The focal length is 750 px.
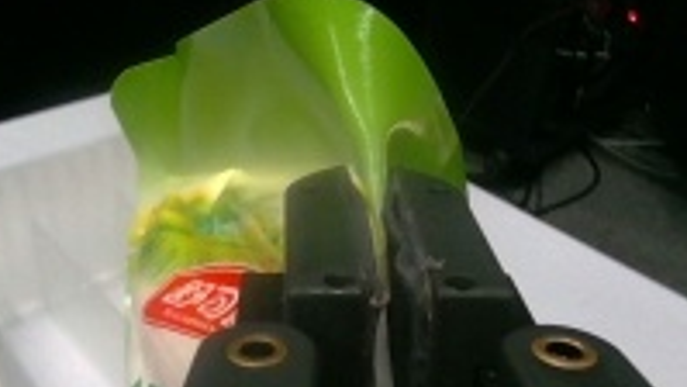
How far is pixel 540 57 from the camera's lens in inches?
66.97

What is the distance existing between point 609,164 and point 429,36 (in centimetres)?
65.0

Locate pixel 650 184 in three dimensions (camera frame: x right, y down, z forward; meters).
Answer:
(0.791, -0.022, 1.997)

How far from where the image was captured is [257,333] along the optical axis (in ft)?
0.237

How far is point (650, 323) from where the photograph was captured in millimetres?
480

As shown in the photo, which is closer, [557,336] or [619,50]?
[557,336]

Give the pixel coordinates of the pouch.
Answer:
(288,95)

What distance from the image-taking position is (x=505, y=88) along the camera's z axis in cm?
176.9

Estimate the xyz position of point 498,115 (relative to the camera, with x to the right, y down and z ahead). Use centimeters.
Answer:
(36.5, -18.4, 181.4)

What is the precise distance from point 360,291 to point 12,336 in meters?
0.389

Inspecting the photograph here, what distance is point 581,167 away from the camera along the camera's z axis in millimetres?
2050

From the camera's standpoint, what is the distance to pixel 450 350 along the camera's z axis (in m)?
0.077

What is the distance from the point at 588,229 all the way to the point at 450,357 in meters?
1.805

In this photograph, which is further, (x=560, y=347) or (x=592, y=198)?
(x=592, y=198)

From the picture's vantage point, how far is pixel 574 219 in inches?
71.91

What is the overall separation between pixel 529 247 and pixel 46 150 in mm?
379

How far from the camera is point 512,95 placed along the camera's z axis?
1774mm

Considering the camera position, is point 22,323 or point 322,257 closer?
point 322,257
